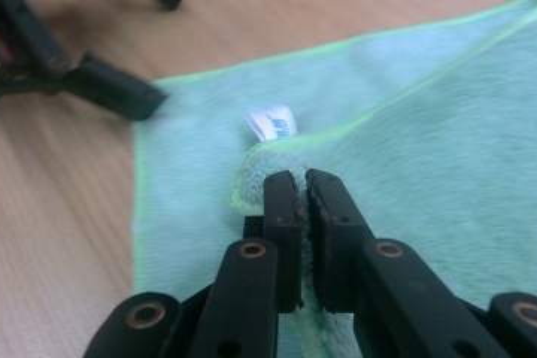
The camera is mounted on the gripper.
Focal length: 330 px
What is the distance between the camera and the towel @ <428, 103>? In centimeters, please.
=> About 16.6 cm from the camera.
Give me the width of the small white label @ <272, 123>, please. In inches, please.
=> Approximately 0.8 in.
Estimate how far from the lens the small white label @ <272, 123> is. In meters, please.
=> 0.165 m, roughly.
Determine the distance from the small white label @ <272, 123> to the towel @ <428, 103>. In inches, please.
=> Estimated: 3.2 in.
